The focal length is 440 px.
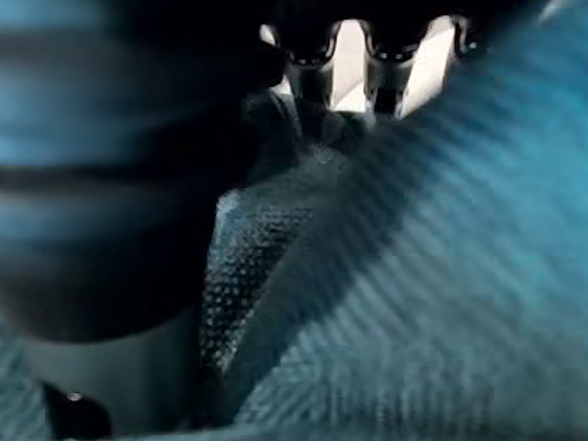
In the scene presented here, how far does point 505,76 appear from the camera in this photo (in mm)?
79

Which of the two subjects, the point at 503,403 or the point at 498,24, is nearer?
the point at 503,403

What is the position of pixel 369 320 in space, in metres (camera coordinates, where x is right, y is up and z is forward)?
(0.013, -0.017, 0.073)

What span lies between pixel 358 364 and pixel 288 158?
0.061m

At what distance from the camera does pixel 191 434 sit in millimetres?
58

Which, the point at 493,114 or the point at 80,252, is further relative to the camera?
the point at 493,114

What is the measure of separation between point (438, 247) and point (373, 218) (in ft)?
0.042

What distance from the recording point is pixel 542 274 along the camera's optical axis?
0.070 m

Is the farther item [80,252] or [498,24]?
[498,24]

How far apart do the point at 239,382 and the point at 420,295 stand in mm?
35

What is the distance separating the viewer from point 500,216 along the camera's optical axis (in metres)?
0.074

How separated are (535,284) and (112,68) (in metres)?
0.067

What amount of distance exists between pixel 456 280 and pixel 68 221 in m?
0.059

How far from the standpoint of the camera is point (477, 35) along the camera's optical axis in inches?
3.85

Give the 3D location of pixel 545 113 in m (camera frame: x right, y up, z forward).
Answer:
(0.043, 0.018, 0.076)

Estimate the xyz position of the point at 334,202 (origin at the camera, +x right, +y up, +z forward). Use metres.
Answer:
(0.008, 0.003, 0.088)

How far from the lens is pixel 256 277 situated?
0.089 m

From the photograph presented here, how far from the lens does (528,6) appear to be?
0.088 m

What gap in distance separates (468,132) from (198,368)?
0.210ft

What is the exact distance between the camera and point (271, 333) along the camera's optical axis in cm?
7.8

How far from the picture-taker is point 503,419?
0.065 m
